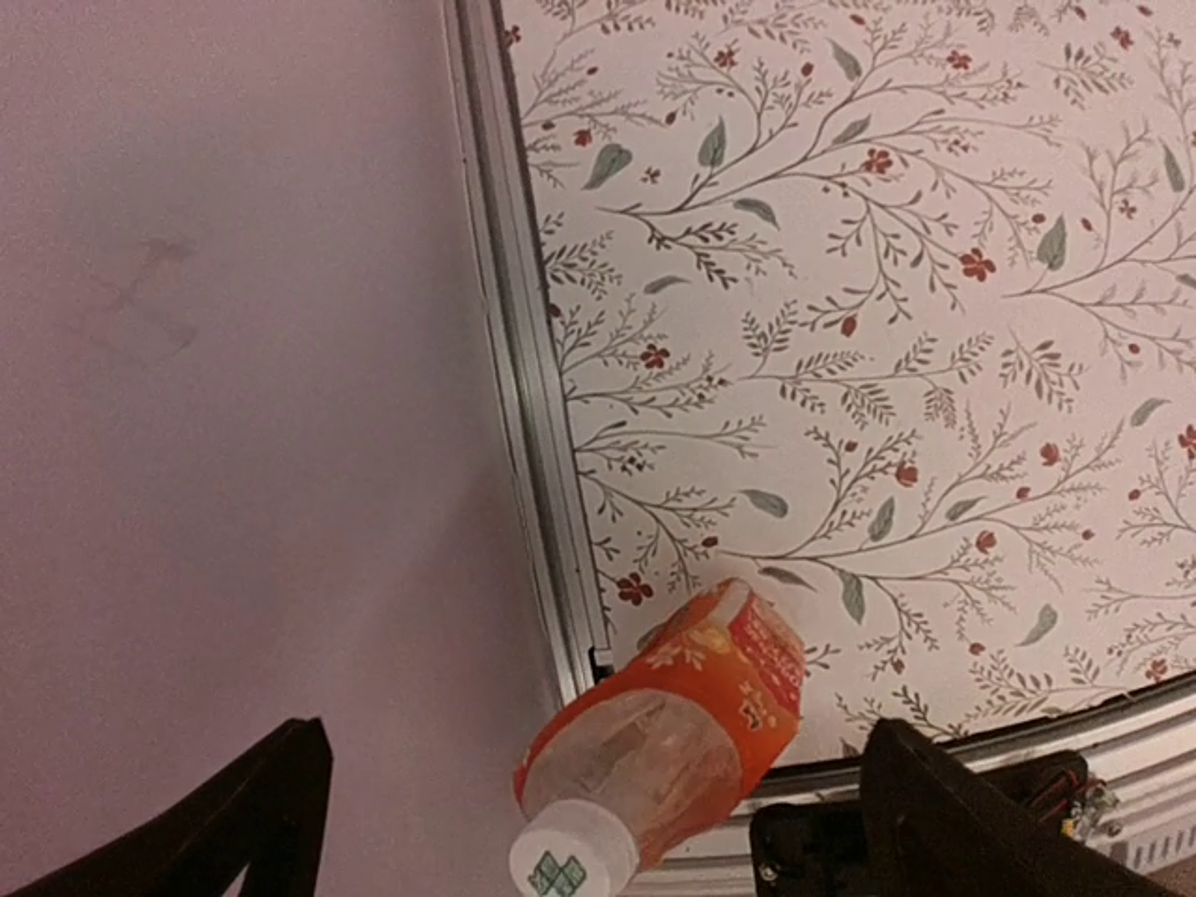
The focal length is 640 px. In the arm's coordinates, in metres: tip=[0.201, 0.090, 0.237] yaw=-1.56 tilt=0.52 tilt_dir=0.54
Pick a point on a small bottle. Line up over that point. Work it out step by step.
Small bottle: at (654, 755)
Going straight down, the gripper lands at: (722, 539)
Gap right in the image ~ -0.004 m
Gap up in the image ~ -0.040 m
Image right, in the arm's axes = (cos(yaw), sin(yaw)) = (cos(-1.56), sin(-1.56)) = (0.011, -1.000)
Image up, in the arm's axes = (-sin(yaw), cos(yaw)) = (1.000, 0.011)
Move = gap right * image right + gap up * image up = -0.004 * (0.011, -1.000) + (-0.040) * (1.000, 0.011) = (-0.040, 0.004) m
Goal = tip + move = (0.201, 0.090) + (-0.040, 0.004) = (0.161, 0.094) m
Length of the move = sqrt((-0.040)**2 + 0.004**2) = 0.040 m
Lined up before the move (within 0.02 m)? 0.040 >= 0.02, so no
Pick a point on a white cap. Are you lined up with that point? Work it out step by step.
White cap: at (574, 851)
Going straight down, the gripper lands at: (722, 539)
Gap right in the image ~ -0.016 m
Gap up in the image ~ -0.049 m
Image right, in the arm's axes = (cos(yaw), sin(yaw)) = (cos(-1.56), sin(-1.56)) = (0.011, -1.000)
Image up, in the arm's axes = (-sin(yaw), cos(yaw)) = (1.000, 0.011)
Move = gap right * image right + gap up * image up = -0.016 * (0.011, -1.000) + (-0.049) * (1.000, 0.011) = (-0.049, 0.015) m
Goal = tip + move = (0.201, 0.090) + (-0.049, 0.015) = (0.152, 0.105) m
Length of the move = sqrt((-0.049)**2 + 0.015**2) = 0.051 m
Lined up (within 0.02 m)? 0.051 >= 0.02, so no
